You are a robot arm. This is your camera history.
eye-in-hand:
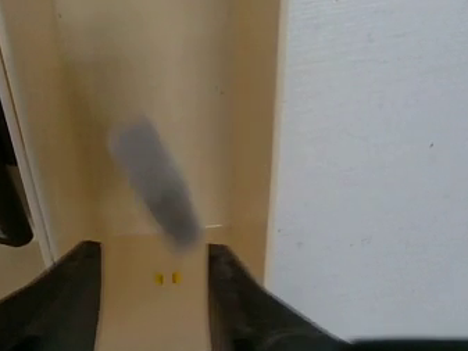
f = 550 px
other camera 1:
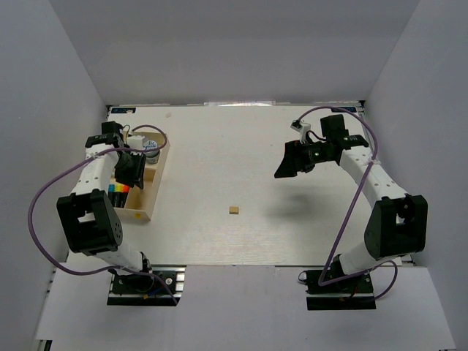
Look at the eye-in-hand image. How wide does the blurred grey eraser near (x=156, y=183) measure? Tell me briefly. In reality, the blurred grey eraser near (x=156, y=183) is 0.024 meters wide.
